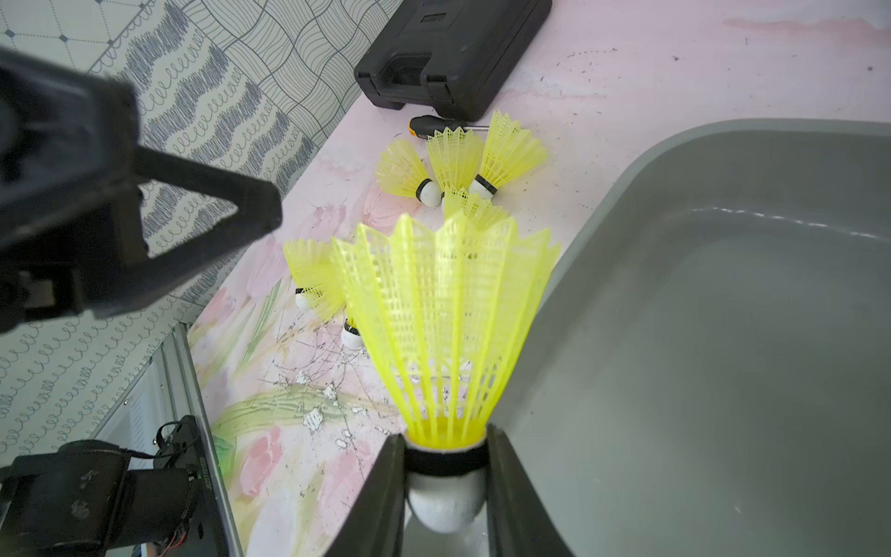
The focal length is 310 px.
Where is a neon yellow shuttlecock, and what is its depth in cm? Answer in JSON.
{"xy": [515, 152], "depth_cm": 28.8}
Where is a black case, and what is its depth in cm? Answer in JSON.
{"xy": [441, 59], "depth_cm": 36.2}
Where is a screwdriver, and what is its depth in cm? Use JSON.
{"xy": [422, 124], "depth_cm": 40.1}
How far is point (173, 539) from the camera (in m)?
0.33
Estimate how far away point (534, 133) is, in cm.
33.5
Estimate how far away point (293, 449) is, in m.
0.32
